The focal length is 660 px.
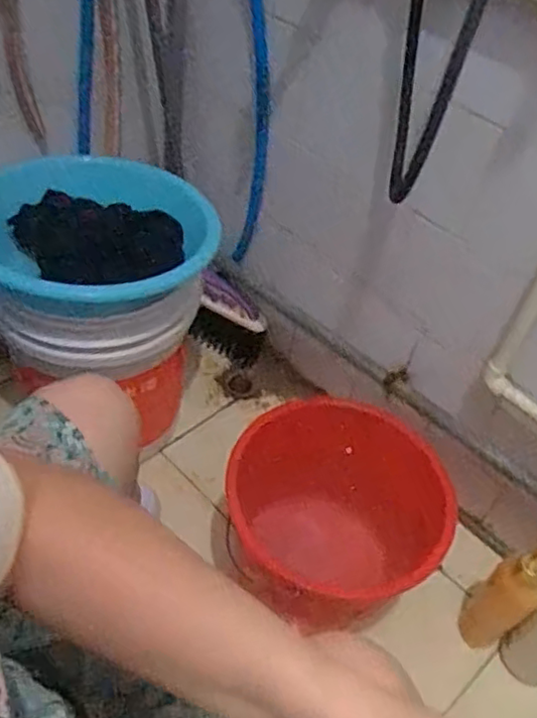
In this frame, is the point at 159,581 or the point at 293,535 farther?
the point at 293,535

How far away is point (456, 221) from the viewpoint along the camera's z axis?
91.8cm

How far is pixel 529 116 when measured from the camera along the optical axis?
2.549ft

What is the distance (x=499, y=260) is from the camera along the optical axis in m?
0.901

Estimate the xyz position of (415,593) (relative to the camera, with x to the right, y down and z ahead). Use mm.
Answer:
(226, 360, 1008)

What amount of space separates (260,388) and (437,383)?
0.342 m

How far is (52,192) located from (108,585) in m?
0.758

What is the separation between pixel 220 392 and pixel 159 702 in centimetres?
81.3

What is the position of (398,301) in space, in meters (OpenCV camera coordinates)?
(0.199, -0.088, 1.032)

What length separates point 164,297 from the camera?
2.715 ft

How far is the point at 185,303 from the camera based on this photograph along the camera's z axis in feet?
2.813

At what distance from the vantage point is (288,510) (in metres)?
0.884

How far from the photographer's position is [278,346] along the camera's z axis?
1219 millimetres

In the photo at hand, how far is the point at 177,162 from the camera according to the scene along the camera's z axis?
1332mm

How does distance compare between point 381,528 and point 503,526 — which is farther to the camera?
point 503,526

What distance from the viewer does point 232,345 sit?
1.259 metres

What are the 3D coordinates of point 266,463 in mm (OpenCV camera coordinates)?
(-3, 144, 909)

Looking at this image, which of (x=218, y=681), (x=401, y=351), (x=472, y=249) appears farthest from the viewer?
(x=401, y=351)

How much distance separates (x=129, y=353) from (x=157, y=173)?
0.924 ft

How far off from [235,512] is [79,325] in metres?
0.325

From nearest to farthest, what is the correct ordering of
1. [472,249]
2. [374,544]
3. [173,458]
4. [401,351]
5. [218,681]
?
[218,681] → [374,544] → [472,249] → [401,351] → [173,458]

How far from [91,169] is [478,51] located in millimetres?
525

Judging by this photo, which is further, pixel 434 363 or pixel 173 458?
pixel 173 458
